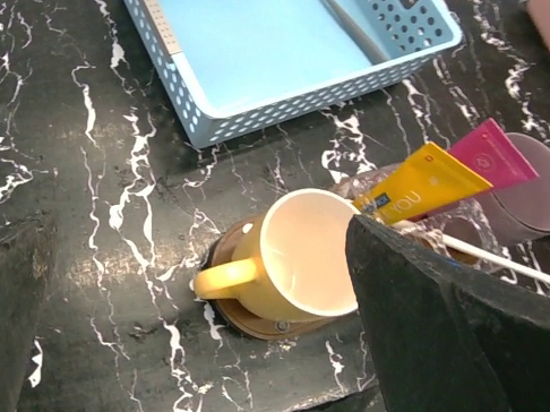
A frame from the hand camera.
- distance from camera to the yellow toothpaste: 313 millimeters
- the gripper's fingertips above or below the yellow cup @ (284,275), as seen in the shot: Above
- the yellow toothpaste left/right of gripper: Right
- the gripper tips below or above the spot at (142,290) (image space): Above
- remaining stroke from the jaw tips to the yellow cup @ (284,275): 58 millimeters
